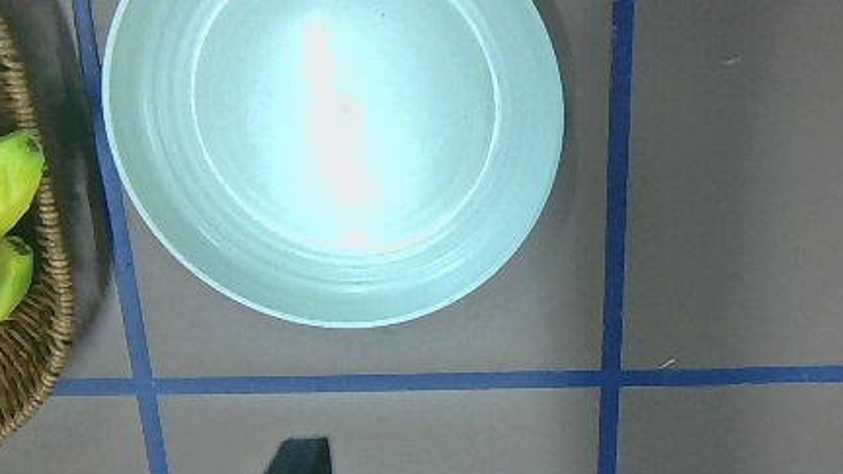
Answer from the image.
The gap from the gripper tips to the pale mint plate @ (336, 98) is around 28.9 cm.
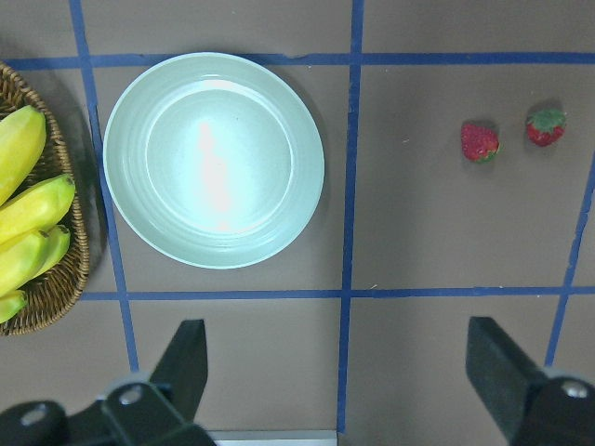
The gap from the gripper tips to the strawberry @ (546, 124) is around 32.4 cm.
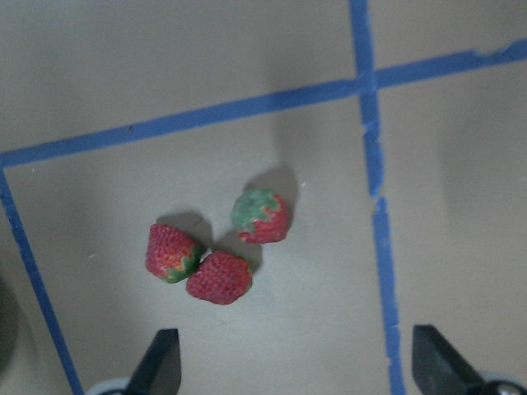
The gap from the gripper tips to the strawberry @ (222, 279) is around 6.8 cm.
